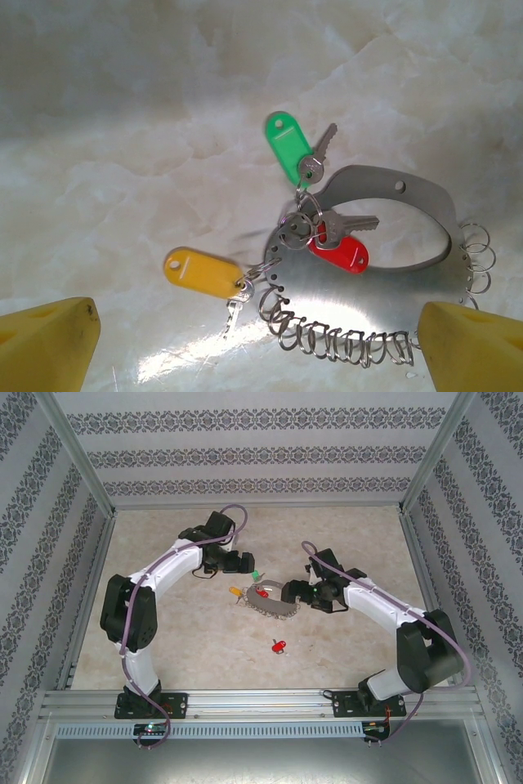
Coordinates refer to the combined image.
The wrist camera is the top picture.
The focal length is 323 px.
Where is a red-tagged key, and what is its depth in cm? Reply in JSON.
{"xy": [339, 249], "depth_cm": 21.3}
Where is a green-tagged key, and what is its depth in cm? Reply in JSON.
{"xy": [287, 146], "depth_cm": 19.8}
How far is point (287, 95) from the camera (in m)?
0.198
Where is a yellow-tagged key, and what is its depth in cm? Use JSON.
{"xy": [203, 272], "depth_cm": 19.2}
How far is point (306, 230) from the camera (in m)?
0.207
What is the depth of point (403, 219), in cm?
23.1
